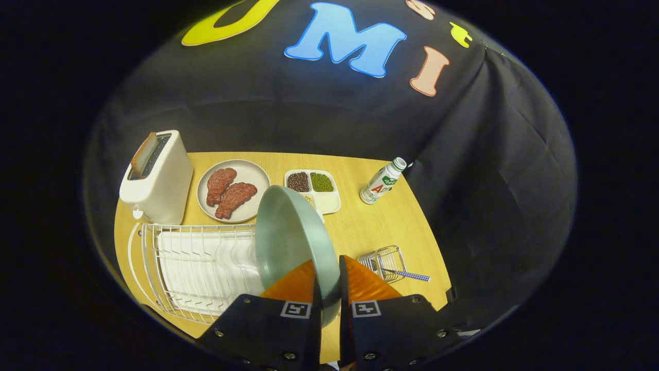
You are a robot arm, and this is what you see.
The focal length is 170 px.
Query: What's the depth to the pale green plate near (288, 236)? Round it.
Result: 8 inches
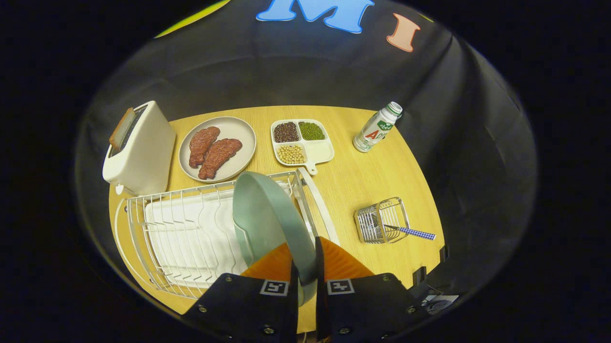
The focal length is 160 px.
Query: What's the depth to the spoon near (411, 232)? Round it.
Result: 9 inches
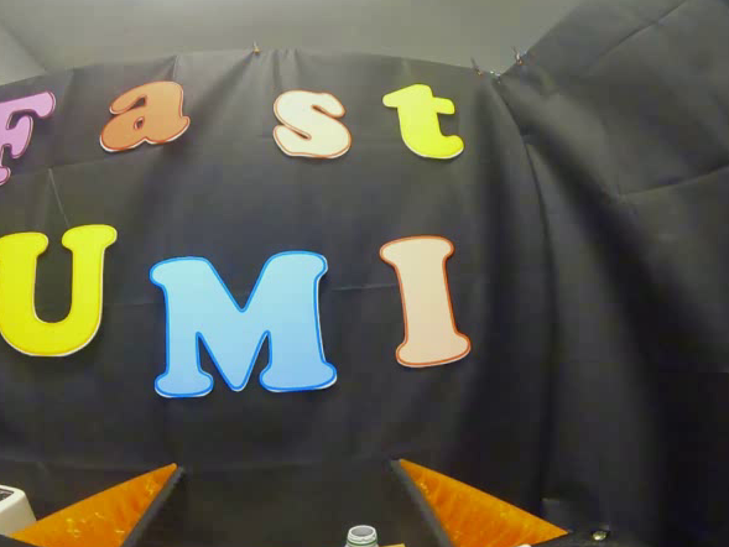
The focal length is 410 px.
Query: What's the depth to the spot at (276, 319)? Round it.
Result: 28 inches
